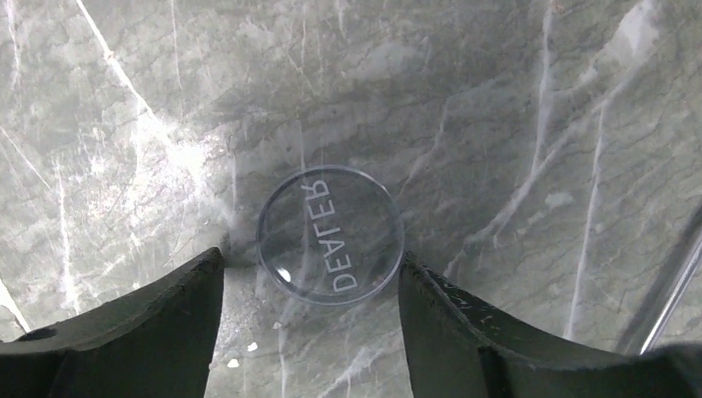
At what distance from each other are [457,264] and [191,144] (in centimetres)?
10.0

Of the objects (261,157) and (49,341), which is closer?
(49,341)

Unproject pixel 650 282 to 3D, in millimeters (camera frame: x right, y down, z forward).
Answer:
(108, 30, 159)

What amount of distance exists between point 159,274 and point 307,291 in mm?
54

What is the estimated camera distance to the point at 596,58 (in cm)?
13.8

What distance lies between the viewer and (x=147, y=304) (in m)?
0.090

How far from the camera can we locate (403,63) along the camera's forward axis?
136 millimetres

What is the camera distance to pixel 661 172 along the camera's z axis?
0.148 metres

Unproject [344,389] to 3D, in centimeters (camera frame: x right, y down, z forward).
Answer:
(-0.3, 7.4, 16.7)

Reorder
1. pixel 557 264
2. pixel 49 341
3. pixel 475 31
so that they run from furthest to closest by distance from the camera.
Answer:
pixel 557 264
pixel 475 31
pixel 49 341

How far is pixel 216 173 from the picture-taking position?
14.2 cm

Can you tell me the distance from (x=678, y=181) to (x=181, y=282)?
16.1cm

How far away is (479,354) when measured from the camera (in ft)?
0.227

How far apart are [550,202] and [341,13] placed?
0.093 metres

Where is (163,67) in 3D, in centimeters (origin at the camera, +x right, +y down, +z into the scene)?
(-5.9, -4.1, 13.3)

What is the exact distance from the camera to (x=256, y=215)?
0.482 feet

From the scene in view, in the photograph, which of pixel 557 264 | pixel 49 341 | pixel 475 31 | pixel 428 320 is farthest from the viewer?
pixel 557 264

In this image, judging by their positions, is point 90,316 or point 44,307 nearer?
point 90,316

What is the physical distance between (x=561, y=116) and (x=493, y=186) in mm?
30

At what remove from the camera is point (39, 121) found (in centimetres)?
13.5

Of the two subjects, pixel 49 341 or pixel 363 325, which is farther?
pixel 363 325

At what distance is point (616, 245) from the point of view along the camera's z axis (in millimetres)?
155

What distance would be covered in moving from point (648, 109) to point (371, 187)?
0.092 m
